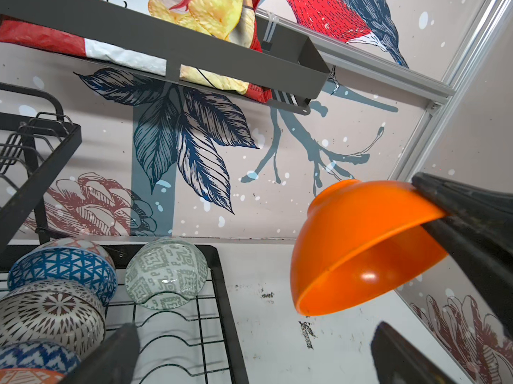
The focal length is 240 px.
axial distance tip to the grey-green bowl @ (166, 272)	24.7 cm.
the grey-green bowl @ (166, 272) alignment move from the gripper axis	14.9 cm to the left; 20.4 cm down.
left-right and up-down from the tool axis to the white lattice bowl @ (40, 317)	25.3 cm to the left; 15.9 cm down.
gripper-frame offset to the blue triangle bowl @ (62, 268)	23.2 cm to the left; 11.5 cm down; 16.0 cm forward.
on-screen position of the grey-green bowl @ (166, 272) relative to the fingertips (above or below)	Above.
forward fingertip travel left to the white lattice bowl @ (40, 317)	13.0 cm.
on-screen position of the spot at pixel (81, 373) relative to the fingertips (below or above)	Below.
